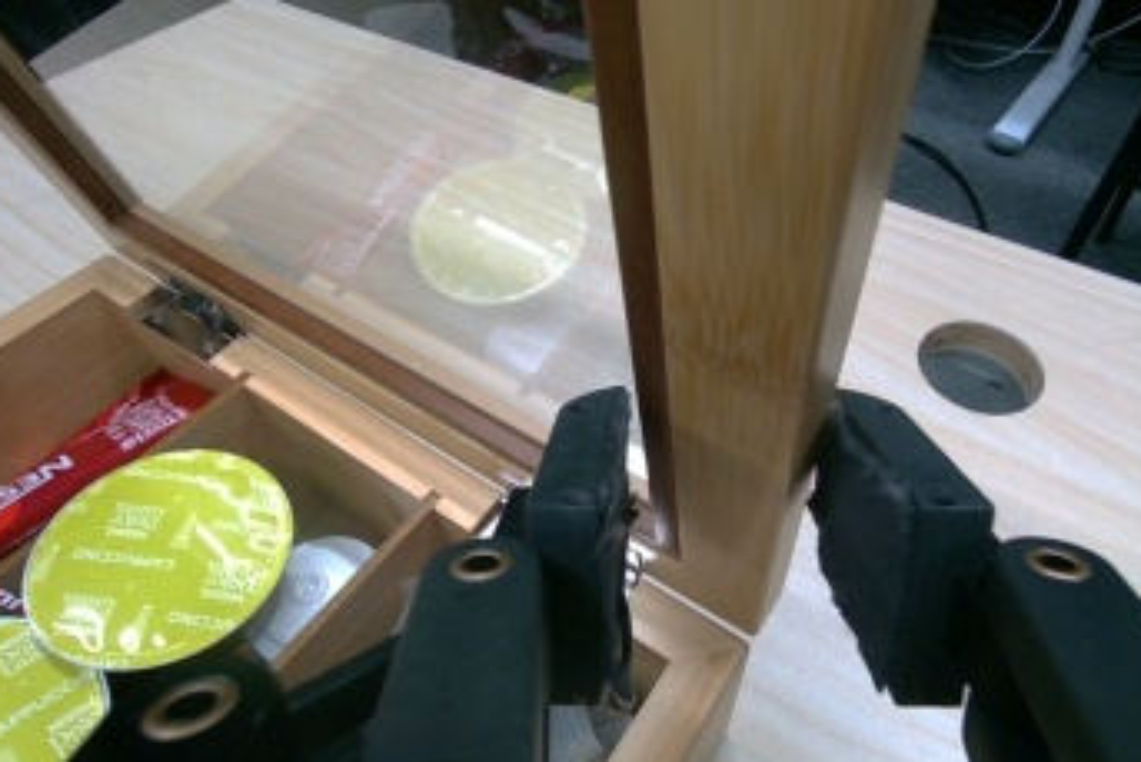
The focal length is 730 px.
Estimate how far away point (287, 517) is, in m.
0.17
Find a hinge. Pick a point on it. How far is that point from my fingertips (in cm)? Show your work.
Where the fingertips would meet: at (717, 441), depth ≈ 11.2 cm
Hinge: at (184, 317), depth ≈ 20.9 cm
Ahead = object depth - fingertip depth = 20.9 - 11.2 = 9.7 cm
Right of the fingertips ≈ -14.7 cm
Down from the fingertips ≈ -3.0 cm
Distance = √(ahead² + right² + down²) = √(9.7² + (-14.7)² + (-3.0)²) = 17.9 cm
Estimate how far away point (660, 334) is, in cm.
7.9
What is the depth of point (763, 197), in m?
0.06
